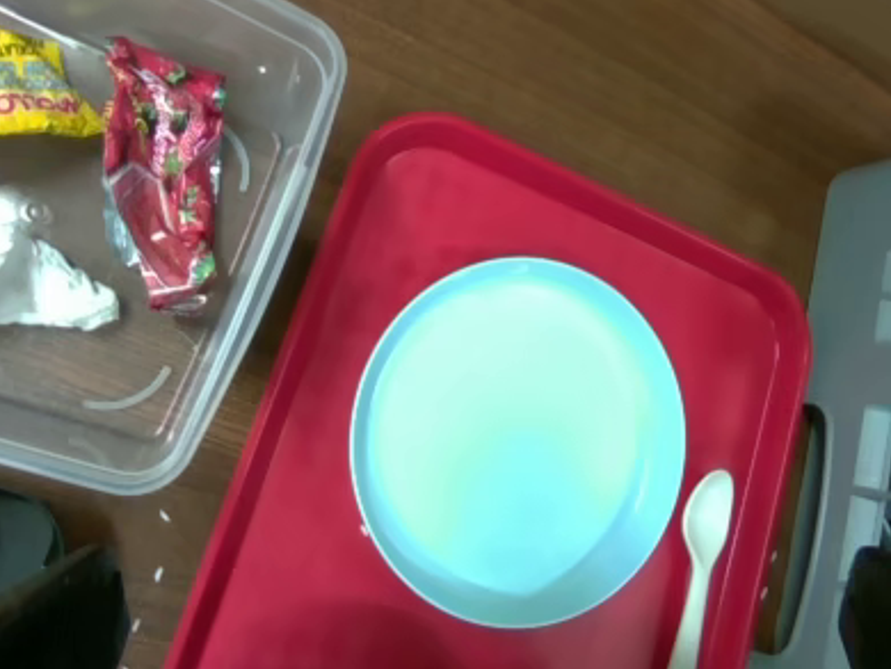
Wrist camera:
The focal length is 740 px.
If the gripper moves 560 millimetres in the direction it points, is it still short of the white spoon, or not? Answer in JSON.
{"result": false}
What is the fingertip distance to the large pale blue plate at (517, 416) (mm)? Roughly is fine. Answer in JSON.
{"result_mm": 299}
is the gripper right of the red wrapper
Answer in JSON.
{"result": true}
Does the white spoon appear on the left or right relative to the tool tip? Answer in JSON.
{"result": "right"}
